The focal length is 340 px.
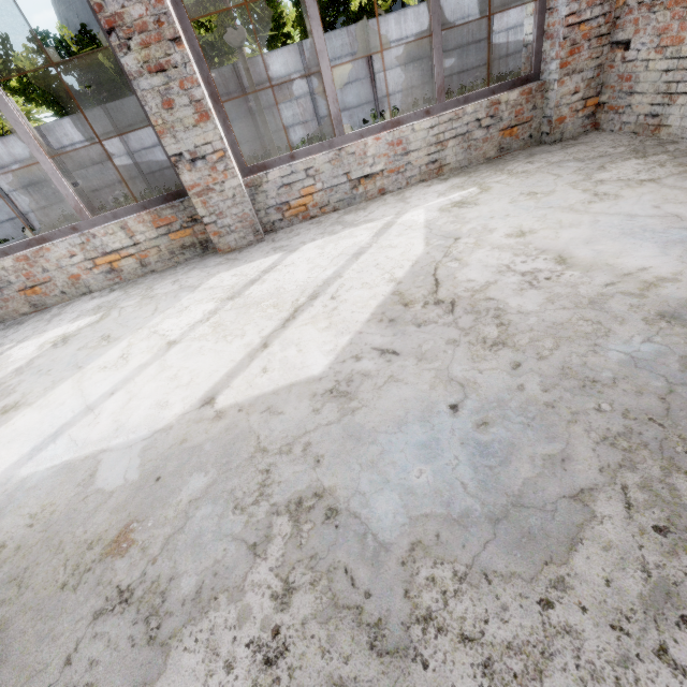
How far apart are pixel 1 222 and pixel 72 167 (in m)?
4.44

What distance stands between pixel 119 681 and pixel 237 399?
1.31 m

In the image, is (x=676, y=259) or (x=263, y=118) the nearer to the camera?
(x=676, y=259)

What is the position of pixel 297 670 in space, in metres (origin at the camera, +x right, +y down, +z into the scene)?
(-0.15, 1.08, 1.14)

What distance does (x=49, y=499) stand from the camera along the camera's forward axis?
6.46 feet

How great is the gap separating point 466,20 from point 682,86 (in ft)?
55.7

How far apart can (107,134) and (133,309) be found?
16.4m

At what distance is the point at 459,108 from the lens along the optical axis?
4176 mm

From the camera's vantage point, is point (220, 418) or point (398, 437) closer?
point (398, 437)

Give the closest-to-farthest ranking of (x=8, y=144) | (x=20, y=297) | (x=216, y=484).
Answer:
1. (x=216, y=484)
2. (x=20, y=297)
3. (x=8, y=144)

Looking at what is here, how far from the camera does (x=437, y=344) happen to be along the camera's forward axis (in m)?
2.16

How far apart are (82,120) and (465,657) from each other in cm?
2054

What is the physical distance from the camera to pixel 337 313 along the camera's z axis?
8.84 feet

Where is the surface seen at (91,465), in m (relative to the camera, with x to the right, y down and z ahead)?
(-1.54, 0.74, 2.10)

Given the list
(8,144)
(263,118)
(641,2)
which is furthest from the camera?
(8,144)

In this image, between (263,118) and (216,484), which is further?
(263,118)

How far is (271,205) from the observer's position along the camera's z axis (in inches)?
171

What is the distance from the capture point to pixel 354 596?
126 centimetres

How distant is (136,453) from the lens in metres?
2.08

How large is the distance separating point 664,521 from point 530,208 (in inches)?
113

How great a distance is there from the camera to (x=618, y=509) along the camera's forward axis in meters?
1.26

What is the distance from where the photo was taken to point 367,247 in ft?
11.4

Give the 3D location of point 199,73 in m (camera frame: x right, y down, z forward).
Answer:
(-1.48, -2.77, 3.53)
